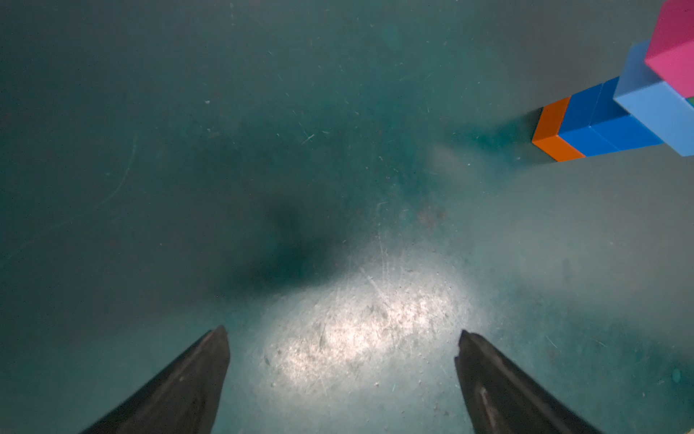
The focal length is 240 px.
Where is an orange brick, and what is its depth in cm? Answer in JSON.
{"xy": [548, 140], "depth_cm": 17.8}
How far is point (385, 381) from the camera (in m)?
0.159
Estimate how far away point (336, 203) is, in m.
0.153
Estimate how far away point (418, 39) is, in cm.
16.7
